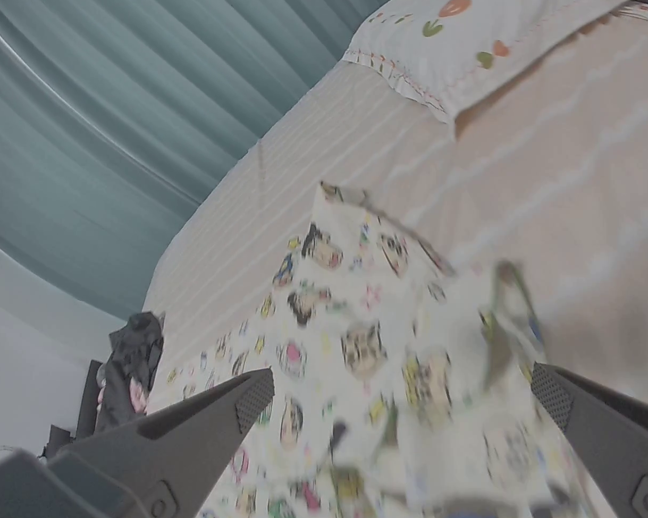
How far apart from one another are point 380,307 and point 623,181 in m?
0.225

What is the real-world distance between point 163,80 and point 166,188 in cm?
62.8

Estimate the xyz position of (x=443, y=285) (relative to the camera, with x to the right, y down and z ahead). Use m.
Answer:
(0.083, 0.020, 0.183)

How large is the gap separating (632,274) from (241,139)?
63.87 inches

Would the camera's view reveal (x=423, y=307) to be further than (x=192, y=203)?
No

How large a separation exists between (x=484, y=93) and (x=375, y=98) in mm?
288

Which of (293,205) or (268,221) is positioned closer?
(293,205)

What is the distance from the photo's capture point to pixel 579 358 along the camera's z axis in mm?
114

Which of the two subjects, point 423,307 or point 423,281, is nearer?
point 423,307

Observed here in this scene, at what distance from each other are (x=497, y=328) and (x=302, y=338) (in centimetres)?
21.1

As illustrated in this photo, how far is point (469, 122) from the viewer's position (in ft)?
0.876

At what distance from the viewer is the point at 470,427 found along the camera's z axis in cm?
13.8

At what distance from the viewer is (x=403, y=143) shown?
0.341 m

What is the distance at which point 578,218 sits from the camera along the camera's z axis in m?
0.142

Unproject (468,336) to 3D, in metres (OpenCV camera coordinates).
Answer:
(0.084, 0.049, 0.147)

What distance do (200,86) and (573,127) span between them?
1543 millimetres

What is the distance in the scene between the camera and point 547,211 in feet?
0.535

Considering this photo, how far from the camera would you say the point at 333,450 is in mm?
214

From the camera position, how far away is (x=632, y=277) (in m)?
0.101

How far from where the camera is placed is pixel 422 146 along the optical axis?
30.8 centimetres

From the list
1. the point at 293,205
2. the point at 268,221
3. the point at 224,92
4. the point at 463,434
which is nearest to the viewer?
the point at 463,434

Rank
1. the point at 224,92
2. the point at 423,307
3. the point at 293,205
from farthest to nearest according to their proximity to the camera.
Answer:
the point at 224,92, the point at 293,205, the point at 423,307

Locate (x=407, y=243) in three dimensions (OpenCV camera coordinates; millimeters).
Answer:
(77, -14, 245)
